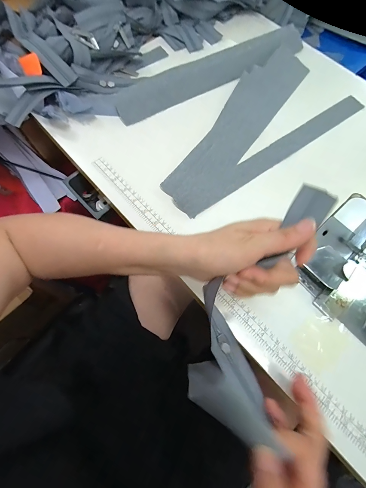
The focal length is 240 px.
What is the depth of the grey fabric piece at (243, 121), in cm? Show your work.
Edge pixels: (301, 63), (187, 216)
Actual size ≈ 33.3 cm
Size in the image = √((301 - 187)² + (216 - 63)²) = 191 px
Distance = focal length × actual size / size in the image = 240 × 33.3 / 191 = 41.8 cm
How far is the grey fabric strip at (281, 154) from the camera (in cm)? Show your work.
Edge pixels: (182, 210), (359, 101)
Actual size ≈ 34.8 cm
Size in the image = √((359 - 182)² + (210 - 101)²) = 208 px
Distance = focal length × actual size / size in the image = 240 × 34.8 / 208 = 40.2 cm
